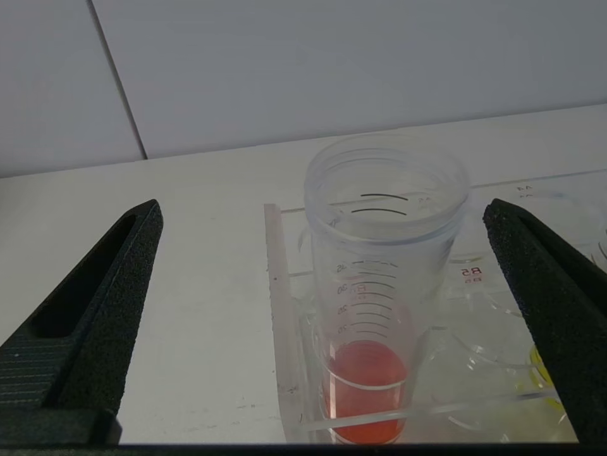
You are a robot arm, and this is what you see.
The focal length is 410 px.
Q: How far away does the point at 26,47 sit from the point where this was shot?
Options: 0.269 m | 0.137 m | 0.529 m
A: 0.269 m
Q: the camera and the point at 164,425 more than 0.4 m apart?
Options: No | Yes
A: No
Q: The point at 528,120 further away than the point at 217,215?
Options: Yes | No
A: Yes
